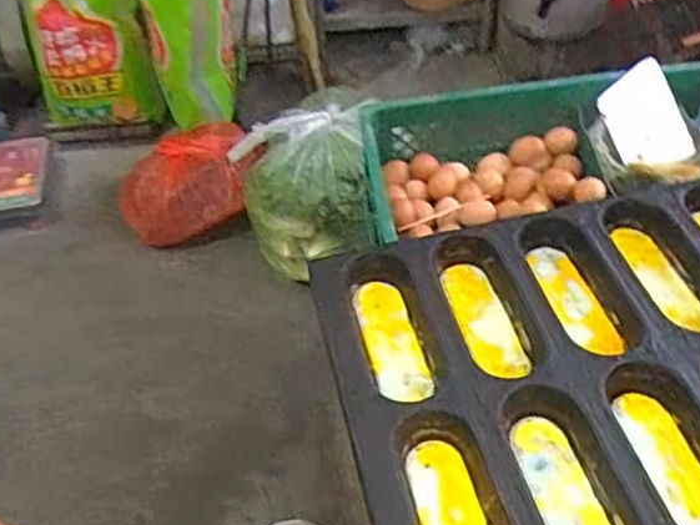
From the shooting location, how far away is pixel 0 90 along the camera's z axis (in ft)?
6.64

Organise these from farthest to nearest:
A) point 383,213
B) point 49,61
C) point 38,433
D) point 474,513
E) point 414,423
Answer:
point 49,61 > point 38,433 > point 383,213 > point 414,423 > point 474,513

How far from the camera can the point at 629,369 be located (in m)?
0.64

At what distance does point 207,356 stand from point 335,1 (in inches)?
56.62

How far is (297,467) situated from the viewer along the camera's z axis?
56.61 inches

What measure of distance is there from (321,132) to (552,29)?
911mm

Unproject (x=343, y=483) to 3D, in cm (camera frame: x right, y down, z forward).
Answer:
(-1.3, 44.4, 141.4)

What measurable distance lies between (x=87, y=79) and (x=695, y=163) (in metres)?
1.47

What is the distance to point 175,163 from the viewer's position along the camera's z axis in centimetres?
172.9

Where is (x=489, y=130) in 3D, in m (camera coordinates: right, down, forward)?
(0.217, -0.205, 1.096)

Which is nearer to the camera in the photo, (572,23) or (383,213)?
(383,213)

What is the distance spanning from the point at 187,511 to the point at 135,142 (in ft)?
3.68

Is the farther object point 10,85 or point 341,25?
point 341,25

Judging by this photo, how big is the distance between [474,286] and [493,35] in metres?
1.99

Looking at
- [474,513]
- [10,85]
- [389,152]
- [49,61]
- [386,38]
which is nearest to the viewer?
[474,513]

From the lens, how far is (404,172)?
1088 millimetres

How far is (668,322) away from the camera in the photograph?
687mm

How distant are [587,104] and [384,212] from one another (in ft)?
1.25

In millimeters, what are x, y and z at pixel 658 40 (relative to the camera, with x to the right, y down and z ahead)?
(967, -697, 2219)

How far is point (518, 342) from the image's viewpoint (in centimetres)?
69.8

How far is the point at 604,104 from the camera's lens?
103.9 centimetres

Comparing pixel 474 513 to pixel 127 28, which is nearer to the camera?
pixel 474 513

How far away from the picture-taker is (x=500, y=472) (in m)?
0.57
